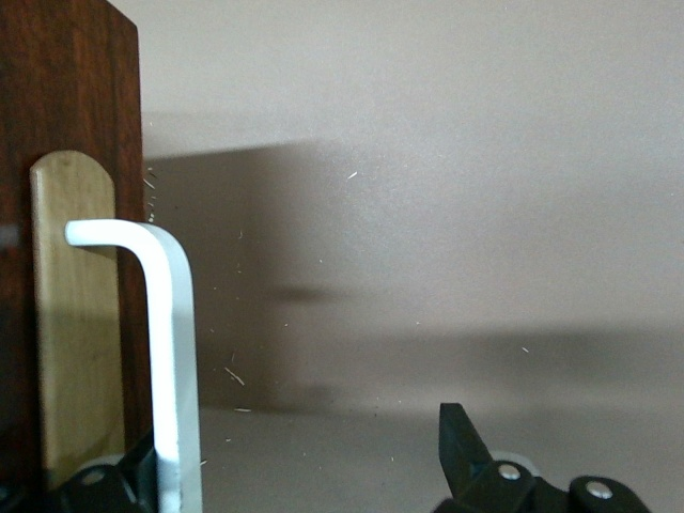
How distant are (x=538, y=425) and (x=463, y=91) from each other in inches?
7.77

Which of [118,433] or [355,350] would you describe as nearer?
[118,433]

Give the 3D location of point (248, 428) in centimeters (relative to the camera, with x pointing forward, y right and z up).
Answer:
(27.1, -6.4, -11.0)

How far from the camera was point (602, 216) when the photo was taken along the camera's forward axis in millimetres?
225

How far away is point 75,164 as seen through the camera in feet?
0.395

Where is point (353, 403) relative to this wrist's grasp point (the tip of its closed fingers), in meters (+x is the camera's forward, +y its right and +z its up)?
(0.093, 0.015, -0.026)

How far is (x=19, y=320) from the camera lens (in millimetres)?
108

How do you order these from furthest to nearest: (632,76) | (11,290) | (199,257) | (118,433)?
(199,257) → (632,76) → (118,433) → (11,290)

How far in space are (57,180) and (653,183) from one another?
26.8 cm

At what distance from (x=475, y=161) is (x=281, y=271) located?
134 millimetres

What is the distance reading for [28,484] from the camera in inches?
4.24

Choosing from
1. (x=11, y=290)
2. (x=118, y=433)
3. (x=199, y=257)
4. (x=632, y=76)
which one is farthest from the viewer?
(x=199, y=257)

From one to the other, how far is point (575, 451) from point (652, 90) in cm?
20.2

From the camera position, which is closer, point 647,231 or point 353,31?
point 647,231

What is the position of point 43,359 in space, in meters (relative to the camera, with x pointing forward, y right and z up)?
(0.110, -0.081, -0.027)

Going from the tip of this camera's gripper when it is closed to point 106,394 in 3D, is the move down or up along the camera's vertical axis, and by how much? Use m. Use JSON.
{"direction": "up", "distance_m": 0.021}

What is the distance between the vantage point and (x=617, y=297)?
8.89 inches

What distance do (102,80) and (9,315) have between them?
3.16 inches

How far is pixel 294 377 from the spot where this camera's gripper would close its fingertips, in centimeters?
10.3

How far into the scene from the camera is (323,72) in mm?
253

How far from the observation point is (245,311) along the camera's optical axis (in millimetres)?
269

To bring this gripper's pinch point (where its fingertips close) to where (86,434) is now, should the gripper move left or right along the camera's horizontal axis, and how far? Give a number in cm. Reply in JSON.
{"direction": "left", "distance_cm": 6.5}

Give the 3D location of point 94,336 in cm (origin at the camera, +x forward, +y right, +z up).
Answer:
(12.4, -7.6, -2.3)

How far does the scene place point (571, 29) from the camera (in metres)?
0.225

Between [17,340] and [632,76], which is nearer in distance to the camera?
[17,340]

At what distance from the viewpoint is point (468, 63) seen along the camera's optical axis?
23.6 cm

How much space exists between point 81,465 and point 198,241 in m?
0.173
